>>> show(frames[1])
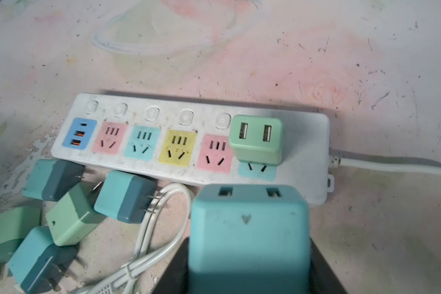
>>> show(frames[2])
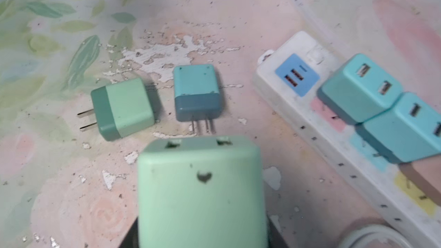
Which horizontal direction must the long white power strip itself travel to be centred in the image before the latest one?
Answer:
Right
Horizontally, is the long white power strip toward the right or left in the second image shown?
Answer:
Right
